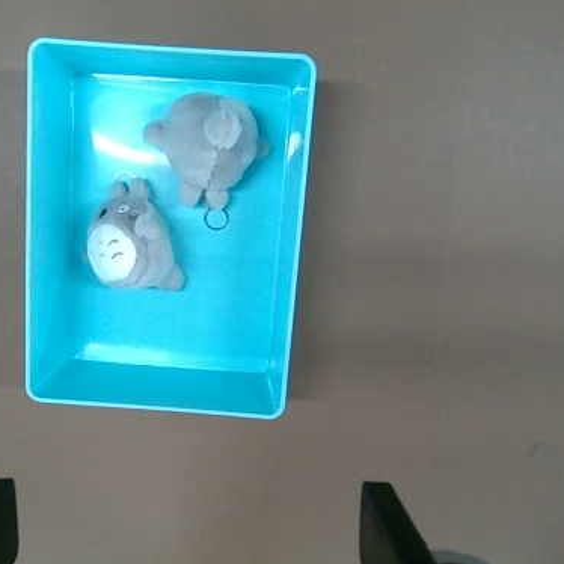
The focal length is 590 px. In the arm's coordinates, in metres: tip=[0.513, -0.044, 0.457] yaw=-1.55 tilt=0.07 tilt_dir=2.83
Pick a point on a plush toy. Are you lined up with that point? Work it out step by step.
Plush toy: at (127, 242)
Where the gripper would land: (225, 286)
Error right in the picture ≈ -0.087 m
Error up in the picture ≈ 0.054 m
Picture right, in the arm's axes = (cos(yaw), sin(yaw)) = (cos(-1.55), sin(-1.55)) = (0.021, -1.000)
Picture up, in the arm's axes = (-sin(yaw), cos(yaw)) = (1.000, 0.021)
Move = error right × picture right + error up × picture up = -0.087 × (0.021, -1.000) + 0.054 × (1.000, 0.021) = (0.052, 0.088) m
Goal = tip + move = (0.513, -0.044) + (0.052, 0.088) = (0.565, 0.044) m
Distance to move = √(0.052² + 0.088²) = 0.102 m
Lined up (within 0.02 m)? 0.102 ≥ 0.02, so no
